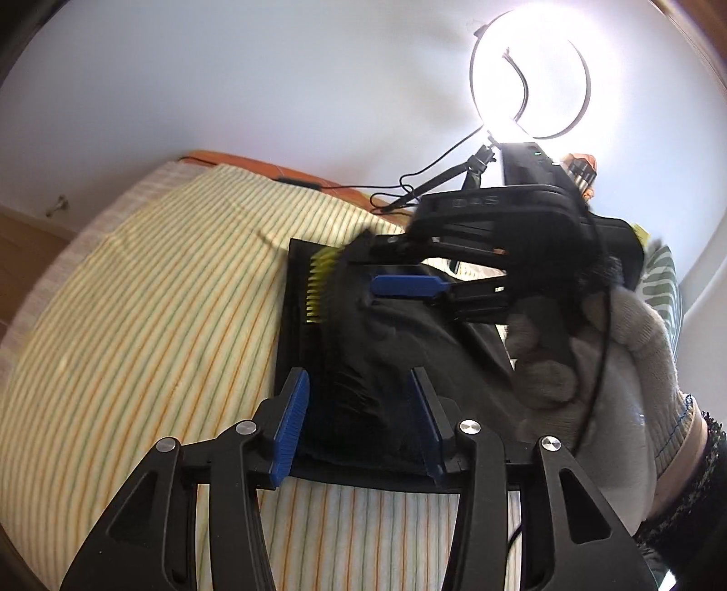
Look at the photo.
> Find the depth of the striped sheet at [158, 318]. Report lengths in centimeters.
About 16.4 cm
> distance from camera to the point at [385, 327] (centimeters)?
About 22.6 cm
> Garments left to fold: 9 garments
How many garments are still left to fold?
9 garments.
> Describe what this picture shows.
A gloved hand holds a black gripper device over a dark folded cloth on a striped sheet, with a bright ring light by the wall behind.
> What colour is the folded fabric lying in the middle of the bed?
The folded fabric is black.
> What distance is there between point [304, 311] and point [378, 389] (centimeters)?
About 7.9 cm
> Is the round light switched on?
Yes, the round light is glowing brightly.
